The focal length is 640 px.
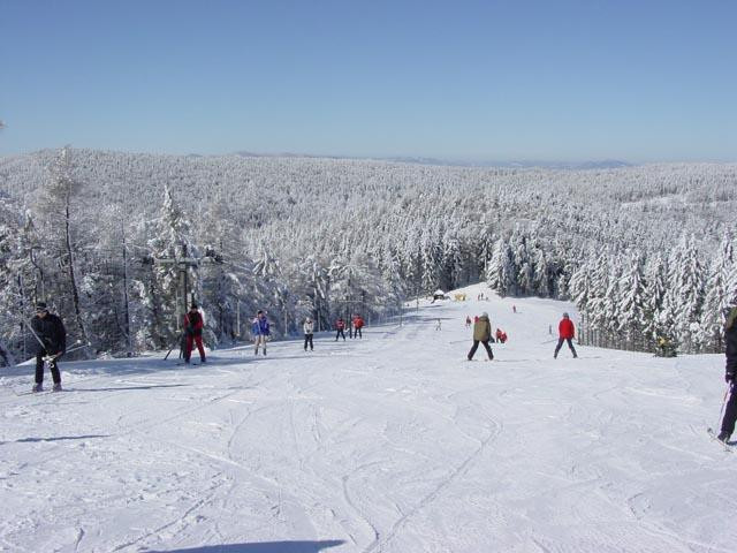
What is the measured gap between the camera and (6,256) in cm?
3150

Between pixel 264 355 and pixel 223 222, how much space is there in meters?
21.7

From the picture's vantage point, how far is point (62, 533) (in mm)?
5004

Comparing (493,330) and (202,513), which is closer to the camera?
(202,513)

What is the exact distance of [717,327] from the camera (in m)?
46.3

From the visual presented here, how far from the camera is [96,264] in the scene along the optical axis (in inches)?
1412

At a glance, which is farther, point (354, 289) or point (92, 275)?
point (354, 289)

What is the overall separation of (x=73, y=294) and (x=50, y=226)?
3.63m

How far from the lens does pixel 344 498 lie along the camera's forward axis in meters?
6.20

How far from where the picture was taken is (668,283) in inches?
2395

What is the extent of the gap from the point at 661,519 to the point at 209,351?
60.9 feet

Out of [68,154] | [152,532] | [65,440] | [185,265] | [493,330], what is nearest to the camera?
[152,532]

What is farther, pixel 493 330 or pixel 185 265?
pixel 493 330

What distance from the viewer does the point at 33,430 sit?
870 centimetres

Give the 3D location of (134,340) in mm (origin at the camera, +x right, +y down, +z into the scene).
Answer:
(-13603, 3710, 37094)

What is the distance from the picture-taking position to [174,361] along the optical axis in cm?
1817

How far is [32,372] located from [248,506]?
1161 centimetres

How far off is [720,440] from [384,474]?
4.55 metres

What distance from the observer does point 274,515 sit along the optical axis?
222 inches

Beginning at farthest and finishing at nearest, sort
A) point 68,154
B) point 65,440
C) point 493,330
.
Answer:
point 493,330
point 68,154
point 65,440

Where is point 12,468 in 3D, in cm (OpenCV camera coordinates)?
(-378, 203, 677)

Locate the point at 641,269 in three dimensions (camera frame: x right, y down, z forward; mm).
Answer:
(26563, -727, 62062)

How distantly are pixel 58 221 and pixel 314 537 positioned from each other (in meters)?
29.6
